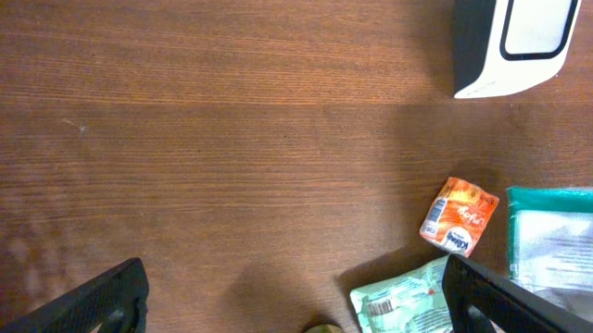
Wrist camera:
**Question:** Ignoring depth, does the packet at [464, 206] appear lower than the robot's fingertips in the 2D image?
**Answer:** No.

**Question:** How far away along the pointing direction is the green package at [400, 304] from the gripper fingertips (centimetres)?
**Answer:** 14.5 cm.

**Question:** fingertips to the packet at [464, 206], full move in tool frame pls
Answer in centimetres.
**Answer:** 17.9 cm to the right, 10.6 cm down and 20.0 cm forward.

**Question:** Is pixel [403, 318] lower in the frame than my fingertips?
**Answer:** Yes.

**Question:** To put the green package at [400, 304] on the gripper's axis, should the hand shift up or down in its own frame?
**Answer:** Down.

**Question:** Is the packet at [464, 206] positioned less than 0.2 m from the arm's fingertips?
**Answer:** No.

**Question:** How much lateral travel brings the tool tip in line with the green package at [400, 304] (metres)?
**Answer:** 0.107 m to the right.

